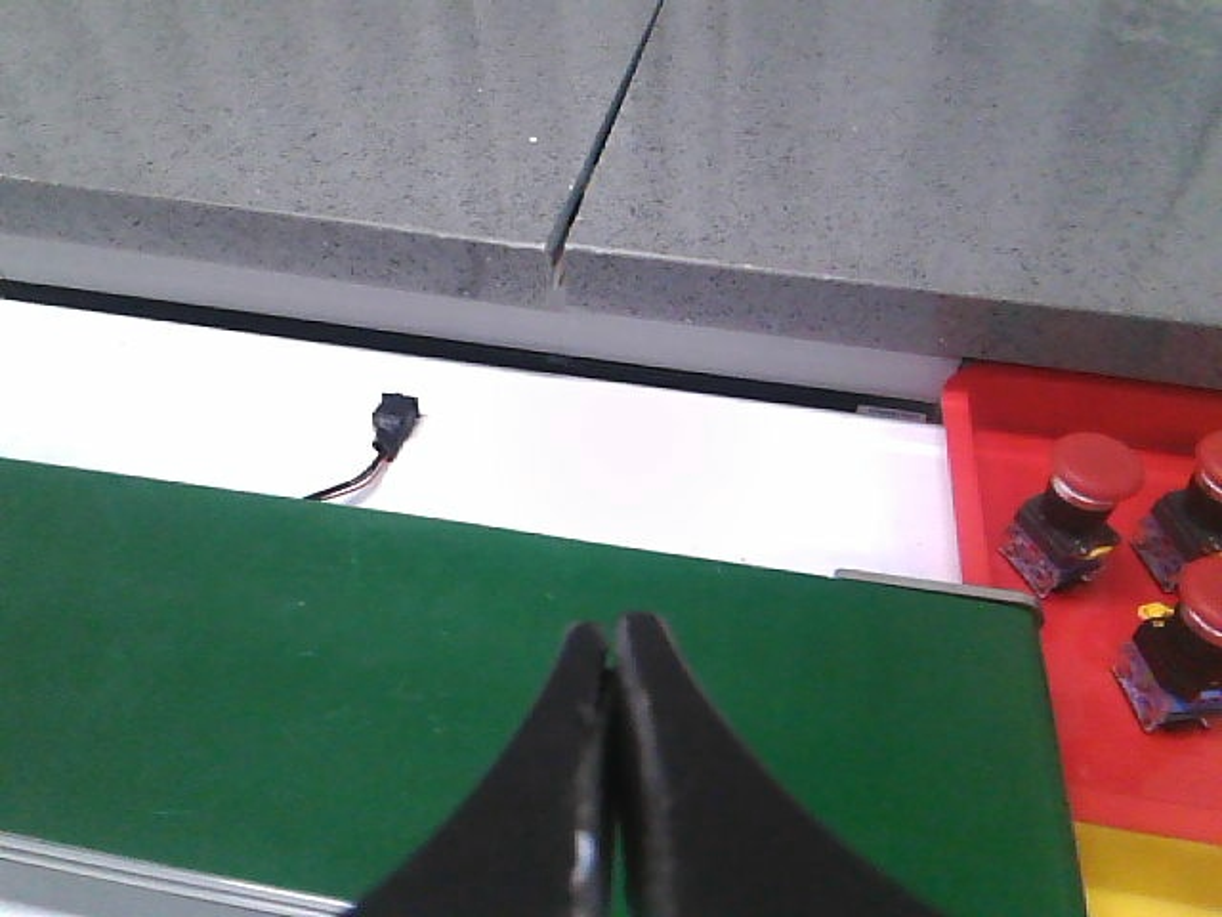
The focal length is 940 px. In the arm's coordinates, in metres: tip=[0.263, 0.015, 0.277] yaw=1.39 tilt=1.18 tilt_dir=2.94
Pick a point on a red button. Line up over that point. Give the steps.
Red button: at (1096, 467)
Where the gripper would land: below the picture
Error right in the picture: about 0.207 m
Error up in the picture: about 0.220 m
Picture right, in the arm's axes = (cos(yaw), sin(yaw)) = (cos(1.39), sin(1.39)) = (0.180, 0.984)
Picture up, in the arm's axes = (-sin(yaw), cos(yaw)) = (-0.984, 0.180)
Move = error right * picture right + error up * picture up = 0.207 * (0.180, 0.984) + 0.220 * (-0.984, 0.180) = (-0.179, 0.243) m
Target = tip + move = (0.263, 0.015) + (-0.179, 0.243) = (0.084, 0.258) m
Distance to move = sqrt((-0.179)^2 + 0.243^2) = 0.302 m
Already lined up (within 0.02 m)? 0.302 >= 0.02, so no
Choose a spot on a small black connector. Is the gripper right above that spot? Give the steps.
Small black connector: at (396, 415)
Where the gripper would land: below the picture
Error right in the picture: about -0.114 m
Error up in the picture: about 0.321 m
Picture right, in the arm's axes = (cos(yaw), sin(yaw)) = (cos(1.39), sin(1.39)) = (0.180, 0.984)
Picture up, in the arm's axes = (-sin(yaw), cos(yaw)) = (-0.984, 0.180)
Move = error right * picture right + error up * picture up = -0.114 * (0.180, 0.984) + 0.321 * (-0.984, 0.180) = (-0.336, -0.054) m
Target = tip + move = (0.263, 0.015) + (-0.336, -0.054) = (-0.073, -0.039) m
Distance to move = sqrt((-0.336)^2 + (-0.054)^2) = 0.340 m
Lined up (within 0.02 m)? 0.340 >= 0.02, so no
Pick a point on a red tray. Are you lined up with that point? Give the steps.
Red tray: at (1135, 782)
Where the gripper would land: below the picture
Error right in the picture: about 0.213 m
Error up in the picture: about 0.121 m
Picture right, in the arm's axes = (cos(yaw), sin(yaw)) = (cos(1.39), sin(1.39)) = (0.180, 0.984)
Picture up, in the arm's axes = (-sin(yaw), cos(yaw)) = (-0.984, 0.180)
Move = error right * picture right + error up * picture up = 0.213 * (0.180, 0.984) + 0.121 * (-0.984, 0.180) = (-0.081, 0.231) m
Target = tip + move = (0.263, 0.015) + (-0.081, 0.231) = (0.182, 0.246) m
Distance to move = sqrt((-0.081)^2 + 0.231^2) = 0.245 m
Lined up (within 0.02 m)? 0.245 >= 0.02, so no
